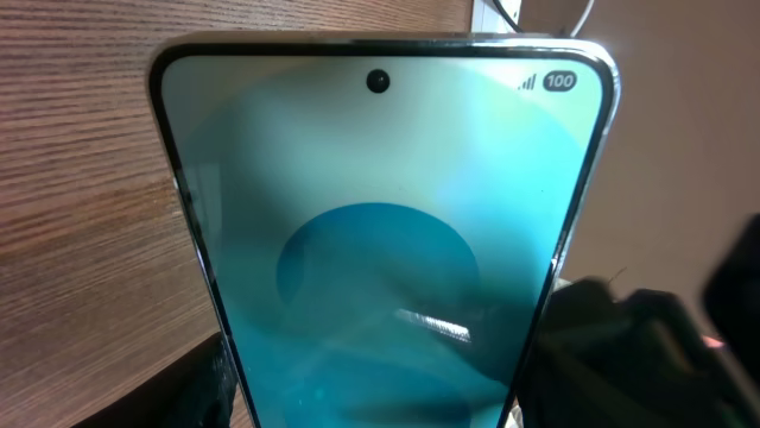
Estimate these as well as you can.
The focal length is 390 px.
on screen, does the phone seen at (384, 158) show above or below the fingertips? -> above
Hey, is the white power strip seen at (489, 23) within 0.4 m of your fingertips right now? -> yes
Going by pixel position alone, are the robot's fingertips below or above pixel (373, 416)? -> above
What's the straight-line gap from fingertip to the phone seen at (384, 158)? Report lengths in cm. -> approx. 5.3 cm
